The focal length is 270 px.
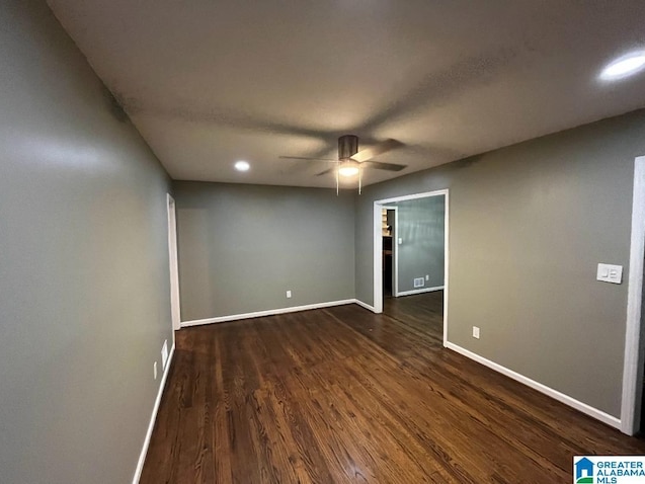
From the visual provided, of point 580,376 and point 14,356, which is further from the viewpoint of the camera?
point 580,376

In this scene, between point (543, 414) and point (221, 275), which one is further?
point (221, 275)

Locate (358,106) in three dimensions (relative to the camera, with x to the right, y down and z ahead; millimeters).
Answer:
(230, -854, 1709)

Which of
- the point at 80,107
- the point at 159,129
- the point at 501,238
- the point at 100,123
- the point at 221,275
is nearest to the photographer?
the point at 80,107

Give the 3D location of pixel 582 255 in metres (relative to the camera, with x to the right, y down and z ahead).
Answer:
(2.07, 0.11, 2.15)

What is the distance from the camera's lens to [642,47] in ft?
3.90

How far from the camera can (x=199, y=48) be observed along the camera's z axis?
1.15 metres

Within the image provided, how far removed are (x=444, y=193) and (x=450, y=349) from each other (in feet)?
6.36

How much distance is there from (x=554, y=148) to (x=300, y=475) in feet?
10.3

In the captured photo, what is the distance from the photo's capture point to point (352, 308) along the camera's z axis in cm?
506

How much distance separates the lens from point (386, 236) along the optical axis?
6179 mm

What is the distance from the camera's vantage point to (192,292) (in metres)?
4.22

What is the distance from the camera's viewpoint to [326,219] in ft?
16.6

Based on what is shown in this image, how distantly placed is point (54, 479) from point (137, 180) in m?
1.72

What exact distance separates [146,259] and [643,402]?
421cm

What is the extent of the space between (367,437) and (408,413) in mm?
458

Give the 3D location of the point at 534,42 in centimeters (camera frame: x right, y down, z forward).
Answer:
(89, -84, 114)

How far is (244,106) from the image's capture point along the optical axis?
170cm

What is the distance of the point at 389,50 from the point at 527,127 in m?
1.65

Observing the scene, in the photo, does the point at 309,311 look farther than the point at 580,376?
Yes

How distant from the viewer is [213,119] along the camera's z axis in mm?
1884

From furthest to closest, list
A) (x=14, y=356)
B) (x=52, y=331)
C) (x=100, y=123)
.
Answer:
(x=100, y=123)
(x=52, y=331)
(x=14, y=356)

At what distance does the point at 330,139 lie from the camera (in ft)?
7.49
